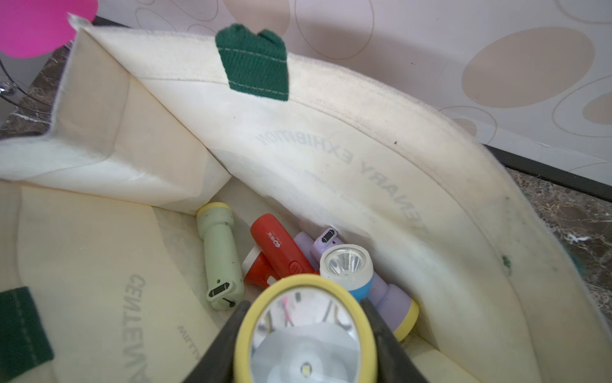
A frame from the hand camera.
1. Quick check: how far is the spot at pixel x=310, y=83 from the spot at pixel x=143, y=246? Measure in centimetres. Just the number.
19.9
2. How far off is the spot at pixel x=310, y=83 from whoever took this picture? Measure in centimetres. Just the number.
12.2
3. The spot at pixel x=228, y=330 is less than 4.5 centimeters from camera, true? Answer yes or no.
No
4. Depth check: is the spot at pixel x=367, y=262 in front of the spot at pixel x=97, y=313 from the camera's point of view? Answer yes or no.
No
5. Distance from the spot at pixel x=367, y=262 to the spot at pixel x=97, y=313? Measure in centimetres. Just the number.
19.4
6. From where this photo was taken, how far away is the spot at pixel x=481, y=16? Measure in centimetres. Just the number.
20.9
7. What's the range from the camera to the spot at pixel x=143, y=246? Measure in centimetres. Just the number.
19.7
